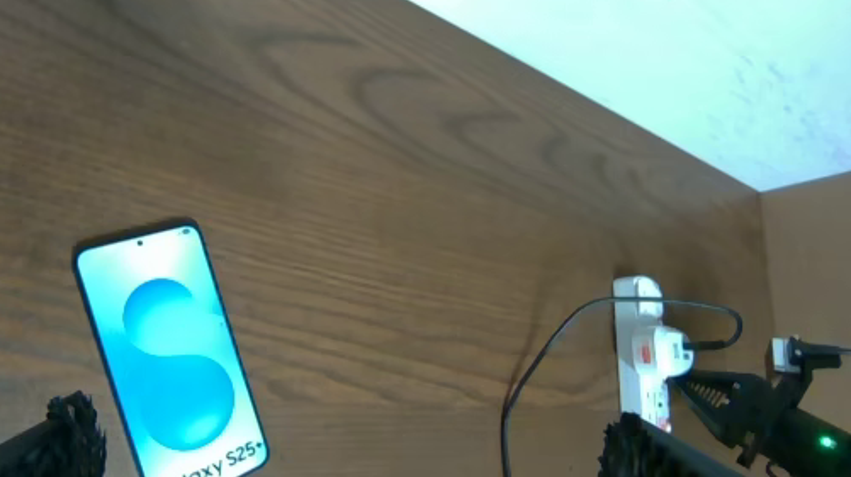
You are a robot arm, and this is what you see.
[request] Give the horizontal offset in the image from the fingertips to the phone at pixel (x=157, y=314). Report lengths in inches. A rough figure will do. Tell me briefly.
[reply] Looks like 4 inches to the left.
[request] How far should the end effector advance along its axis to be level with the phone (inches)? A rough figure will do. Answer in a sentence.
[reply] The phone is 8 inches ahead.
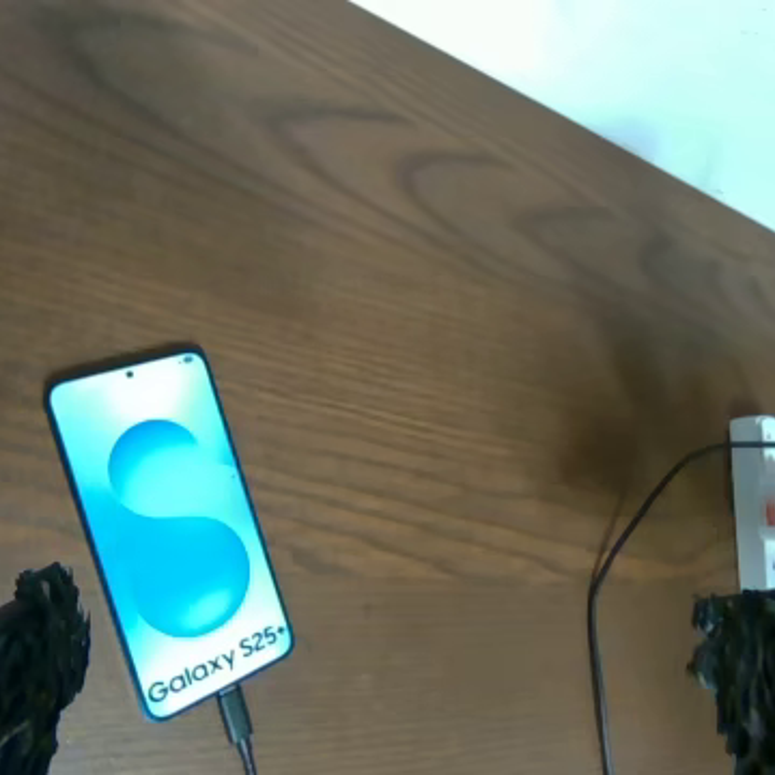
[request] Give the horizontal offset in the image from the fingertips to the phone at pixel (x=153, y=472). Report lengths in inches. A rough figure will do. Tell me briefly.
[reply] Looks like 4 inches to the left.
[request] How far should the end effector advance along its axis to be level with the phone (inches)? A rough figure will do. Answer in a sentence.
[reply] The phone is 8 inches ahead.
